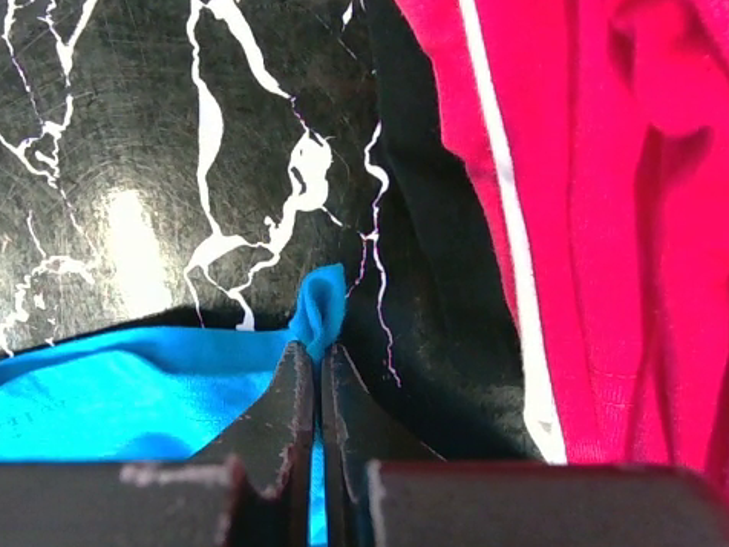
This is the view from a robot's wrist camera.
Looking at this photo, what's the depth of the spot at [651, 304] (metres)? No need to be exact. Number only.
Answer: 0.10
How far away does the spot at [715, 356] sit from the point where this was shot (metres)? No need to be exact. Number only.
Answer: 0.09
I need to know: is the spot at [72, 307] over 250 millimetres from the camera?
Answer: no
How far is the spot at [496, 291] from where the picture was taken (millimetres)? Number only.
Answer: 170
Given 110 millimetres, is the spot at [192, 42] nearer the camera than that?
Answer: no
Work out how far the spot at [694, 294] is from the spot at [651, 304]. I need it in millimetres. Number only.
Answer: 13
